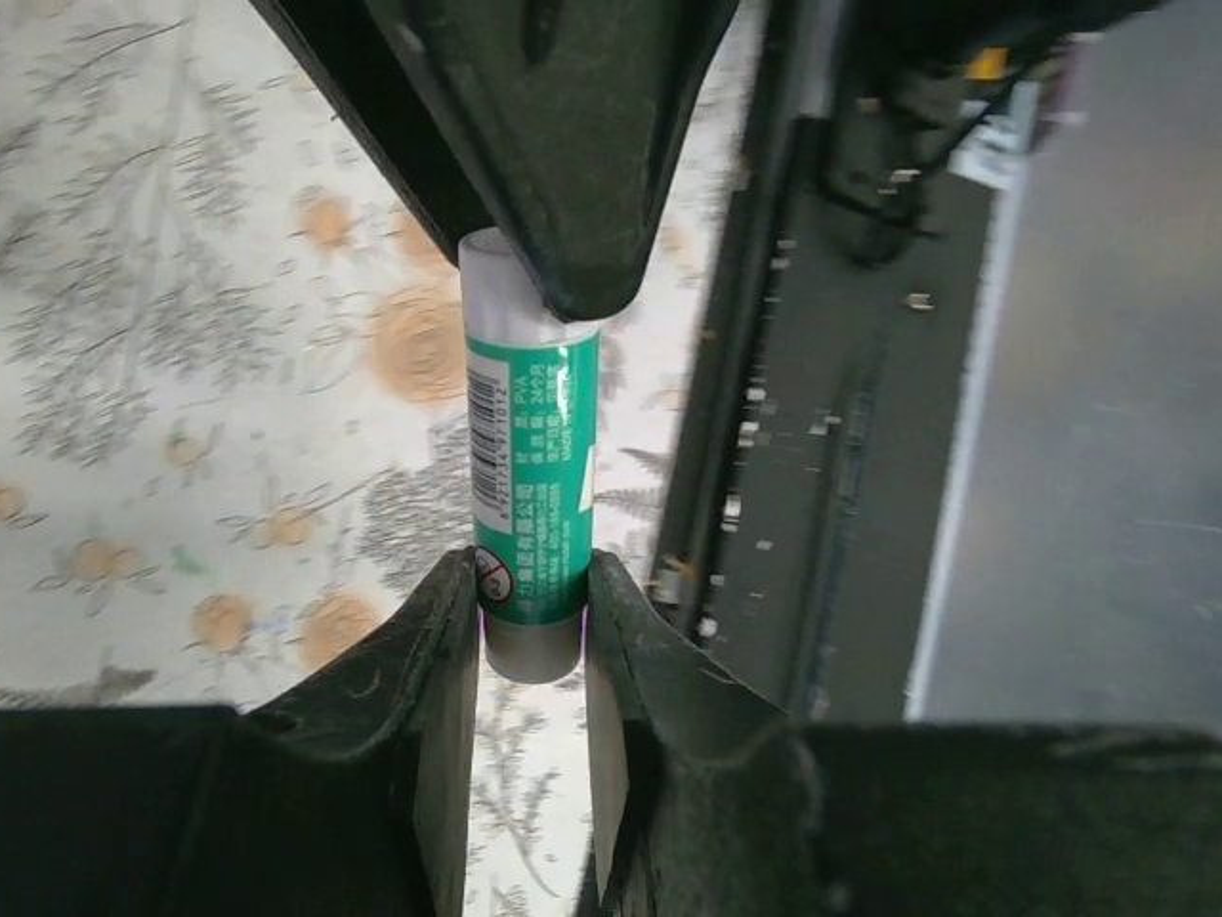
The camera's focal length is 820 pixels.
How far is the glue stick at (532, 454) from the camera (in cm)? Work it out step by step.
Physical span ≈ 1.8 cm
Edges: (470, 458), (592, 452)
Span in the image = √((592 − 470)² + (458 − 452)²) = 122 px
Depth = focal length × physical span / span in the image = 820 × 1.8 / 122 = 12.1 cm
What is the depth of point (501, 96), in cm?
8.3
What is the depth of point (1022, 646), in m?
0.415
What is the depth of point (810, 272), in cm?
35.6
